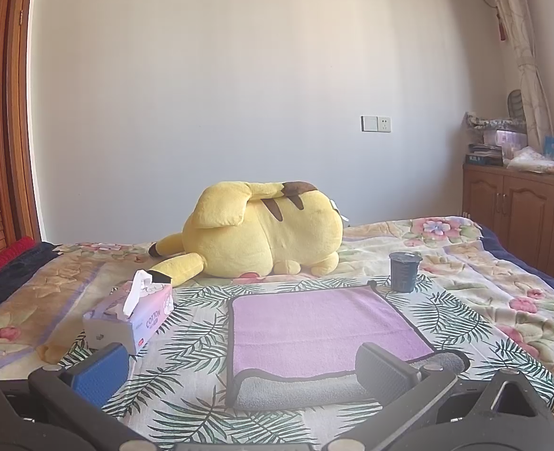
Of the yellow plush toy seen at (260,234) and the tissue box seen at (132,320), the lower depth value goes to the tissue box.
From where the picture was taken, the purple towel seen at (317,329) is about 49.7 cm away.
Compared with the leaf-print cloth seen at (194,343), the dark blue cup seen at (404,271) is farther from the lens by 16.0 cm.
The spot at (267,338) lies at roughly 47.7 cm from the camera.
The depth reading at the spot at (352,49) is 168.6 cm.
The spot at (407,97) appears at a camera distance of 176.2 cm.
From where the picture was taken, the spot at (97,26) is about 150.4 cm away.
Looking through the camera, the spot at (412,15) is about 166.8 cm away.
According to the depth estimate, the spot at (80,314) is 56.4 cm from the camera.
